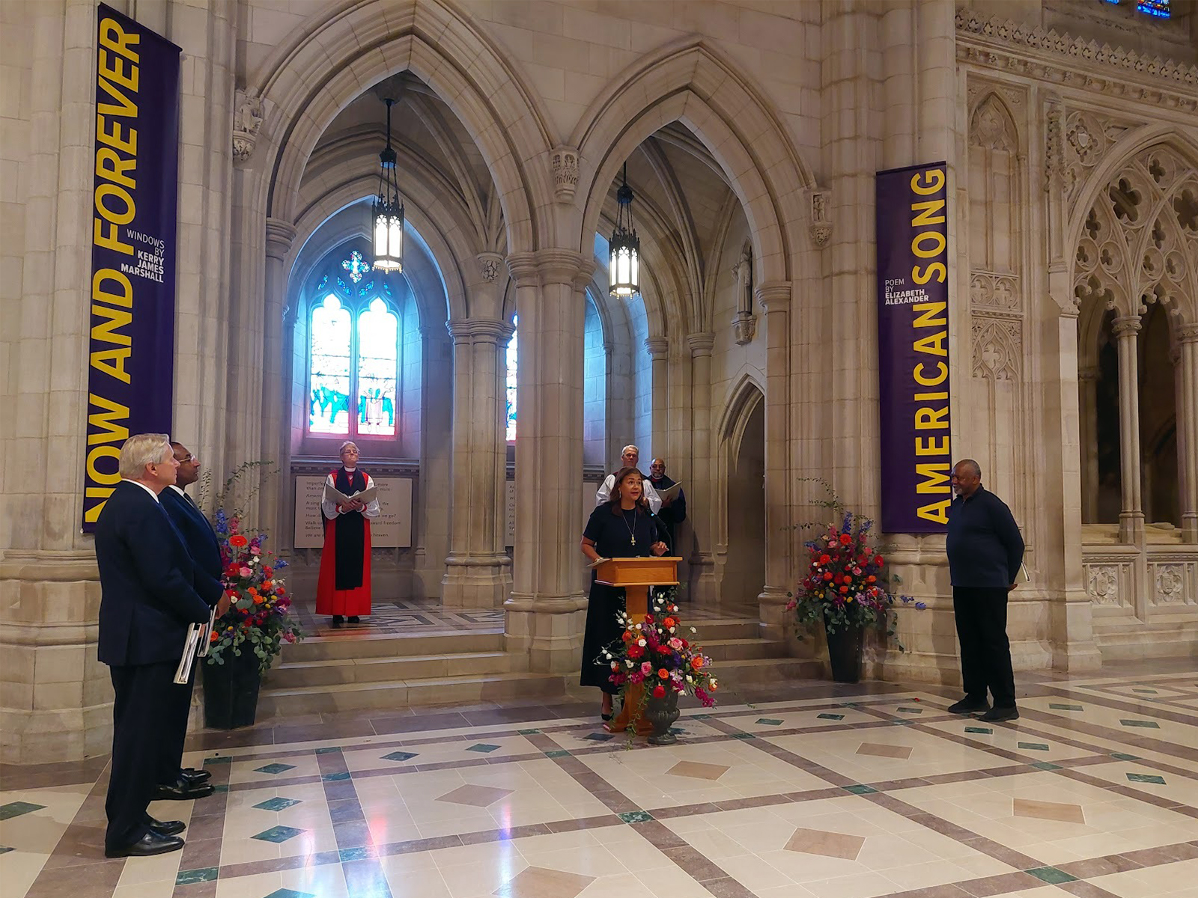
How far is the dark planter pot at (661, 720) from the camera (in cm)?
537.1
